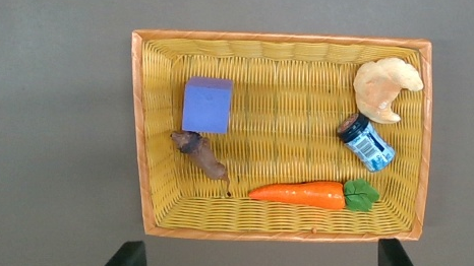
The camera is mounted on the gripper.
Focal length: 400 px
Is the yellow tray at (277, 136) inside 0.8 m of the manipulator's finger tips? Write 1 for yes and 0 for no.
1
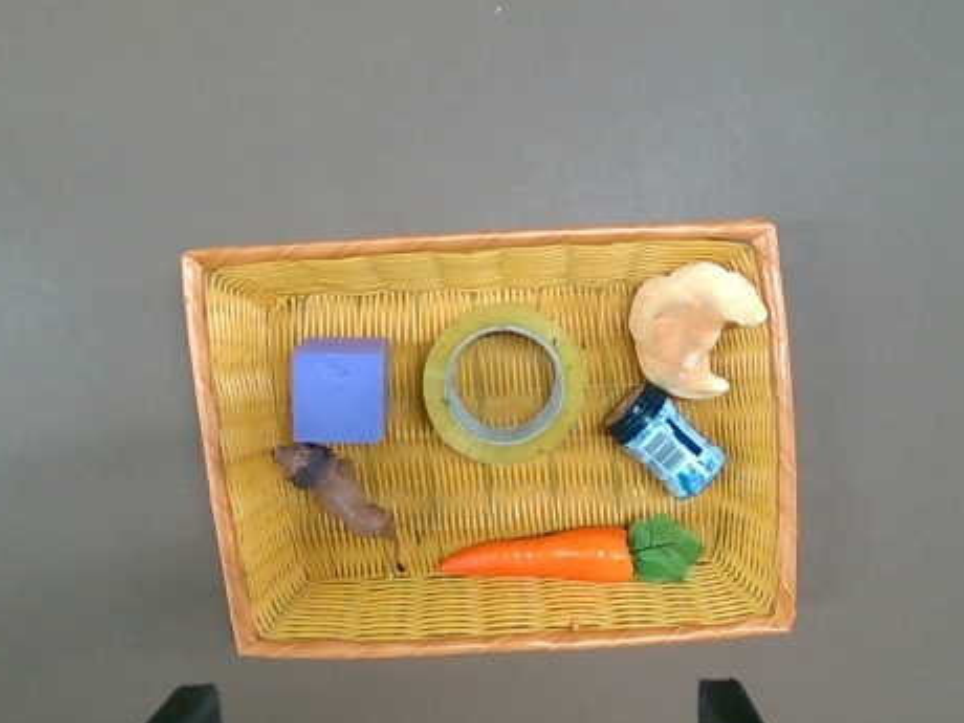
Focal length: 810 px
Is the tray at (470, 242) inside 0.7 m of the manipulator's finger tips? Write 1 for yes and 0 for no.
1
